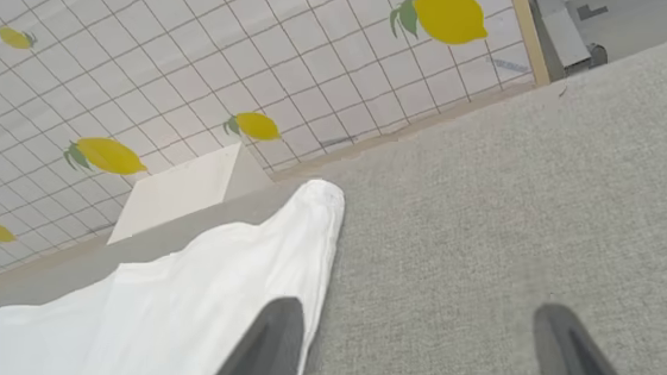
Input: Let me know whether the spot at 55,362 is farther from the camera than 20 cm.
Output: Yep.
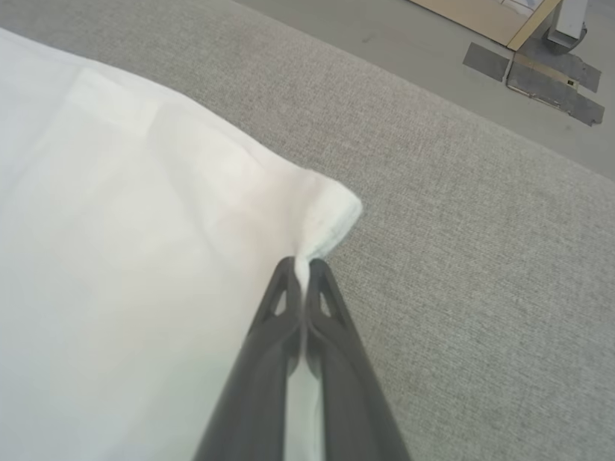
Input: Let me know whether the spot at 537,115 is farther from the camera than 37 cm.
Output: Yep.
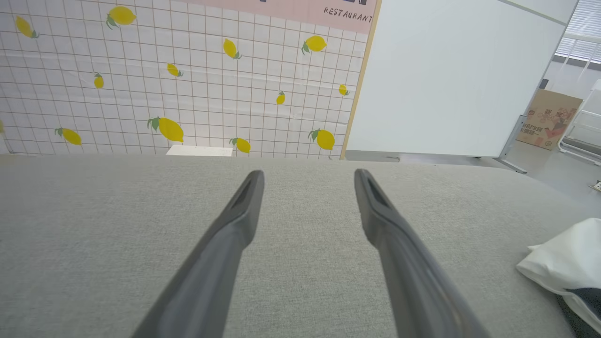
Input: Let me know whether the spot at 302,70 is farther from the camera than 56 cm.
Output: Yep.
